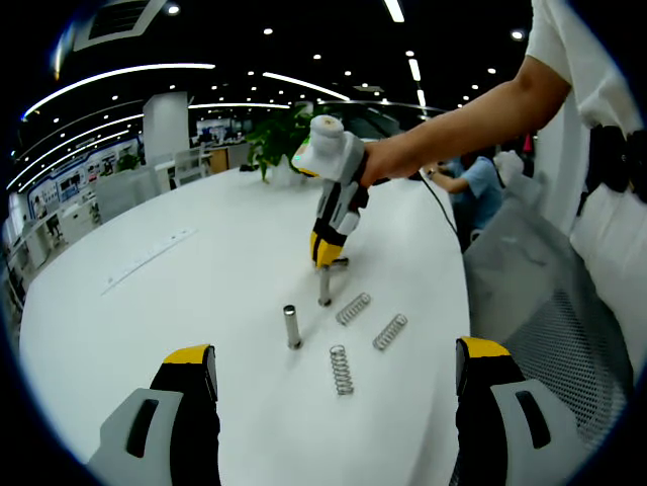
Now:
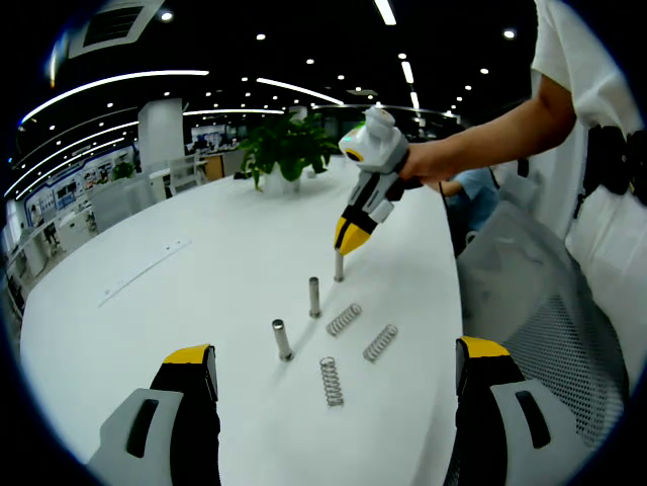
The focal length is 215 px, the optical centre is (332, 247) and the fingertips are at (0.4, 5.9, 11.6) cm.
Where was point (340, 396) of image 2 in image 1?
[350, 384]
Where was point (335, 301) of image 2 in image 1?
[345, 289]
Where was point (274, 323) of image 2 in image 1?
[285, 309]
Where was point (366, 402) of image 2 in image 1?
[375, 392]
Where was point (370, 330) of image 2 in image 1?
[380, 319]
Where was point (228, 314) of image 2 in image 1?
[235, 303]
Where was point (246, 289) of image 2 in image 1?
[252, 277]
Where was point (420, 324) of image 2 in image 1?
[428, 315]
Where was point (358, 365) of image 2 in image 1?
[368, 353]
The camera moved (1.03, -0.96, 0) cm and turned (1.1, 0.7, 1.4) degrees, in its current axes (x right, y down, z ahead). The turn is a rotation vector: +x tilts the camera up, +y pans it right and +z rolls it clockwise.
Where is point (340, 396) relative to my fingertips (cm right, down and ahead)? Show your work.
In image 1: (350, 384)
Lens distortion: too large to triangulate
Depth by eye: about 17.5 cm
Right of the camera: about 0.8 cm
Down from the camera: about 14.7 cm
Offset = (right, down, depth) - fingertips = (0.8, 14.7, 17.5) - (0.4, 5.9, 11.6) = (0.4, 8.8, 5.9) cm
Between the fingers? no
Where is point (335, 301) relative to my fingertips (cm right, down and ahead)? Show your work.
In image 1: (345, 289)
Lens distortion: small
Corrected for the turn = (345, 289) rotated by (-1.1, -0.7, -1.4) degrees = (343, 293)
Parallax in x = 343 - 335 = 8 px, too small to triangulate
Depth by eye: about 29.8 cm
Right of the camera: about 0.4 cm
Down from the camera: about 7.7 cm
Offset = (right, down, depth) - fingertips = (0.4, 7.7, 29.8) - (0.4, 5.9, 11.6) = (0.0, 1.8, 18.2) cm
Between the fingers? no
